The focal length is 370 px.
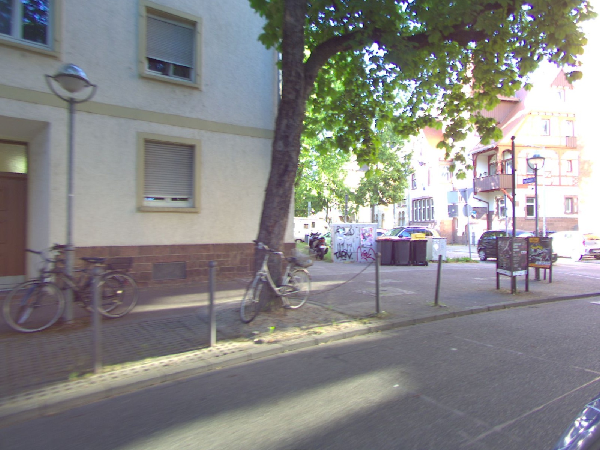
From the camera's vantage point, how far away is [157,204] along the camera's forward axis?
9.02m

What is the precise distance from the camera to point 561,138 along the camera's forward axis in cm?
3431

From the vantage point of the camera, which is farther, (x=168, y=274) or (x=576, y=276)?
(x=576, y=276)

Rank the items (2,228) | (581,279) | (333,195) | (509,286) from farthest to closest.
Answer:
(333,195), (581,279), (509,286), (2,228)

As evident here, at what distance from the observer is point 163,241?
890cm

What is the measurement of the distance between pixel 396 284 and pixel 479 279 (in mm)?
2810

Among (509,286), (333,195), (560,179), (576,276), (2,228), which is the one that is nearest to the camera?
(2,228)

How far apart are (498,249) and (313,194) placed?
34454 millimetres

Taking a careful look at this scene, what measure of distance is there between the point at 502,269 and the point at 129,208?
8922 mm

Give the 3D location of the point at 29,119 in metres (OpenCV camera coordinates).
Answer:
(-5.40, -2.02, 7.40)

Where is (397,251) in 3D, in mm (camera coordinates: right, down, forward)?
(3934, 1020, 15021)

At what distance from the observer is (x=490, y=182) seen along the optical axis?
34.7 metres

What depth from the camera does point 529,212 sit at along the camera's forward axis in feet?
111

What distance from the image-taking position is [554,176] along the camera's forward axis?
34162mm

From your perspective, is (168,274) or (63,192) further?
(168,274)

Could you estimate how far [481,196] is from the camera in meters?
36.8

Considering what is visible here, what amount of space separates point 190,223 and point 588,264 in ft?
54.2

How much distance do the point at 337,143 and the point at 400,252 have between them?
6.71 metres

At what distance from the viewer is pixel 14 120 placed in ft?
24.1

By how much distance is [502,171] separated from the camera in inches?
1306

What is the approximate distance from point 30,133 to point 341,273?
27.2ft

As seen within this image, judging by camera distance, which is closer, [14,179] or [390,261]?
[14,179]

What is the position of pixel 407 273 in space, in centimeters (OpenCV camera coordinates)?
(332, 144, 1154)
